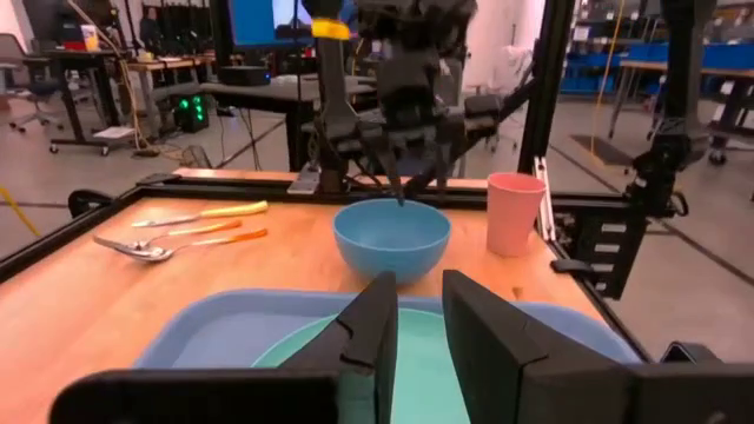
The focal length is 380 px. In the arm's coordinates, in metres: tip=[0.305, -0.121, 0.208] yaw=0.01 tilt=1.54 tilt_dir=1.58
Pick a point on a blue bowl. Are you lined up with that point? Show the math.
Blue bowl: at (392, 239)
Where the gripper would land if it went straight down: below the image
Offset right in the image ~ 0.021 m
Offset up in the image ~ 0.387 m
Image right, in the arm's axes = (cos(yaw), sin(yaw)) = (cos(0.01), sin(0.01)) = (1.000, 0.010)
Image up, in the arm's axes = (-sin(yaw), cos(yaw)) = (-0.010, 1.000)
Move = offset right * image right + offset up * image up = 0.021 * (1.000, 0.010) + 0.387 * (-0.010, 1.000) = (0.017, 0.387) m
New position = tip + move = (0.305, -0.121) + (0.017, 0.387) = (0.322, 0.266) m
Distance to move = sqrt(0.017**2 + 0.387**2) = 0.387 m
Lined up (within 0.02 m)? 0.387 >= 0.02, so no
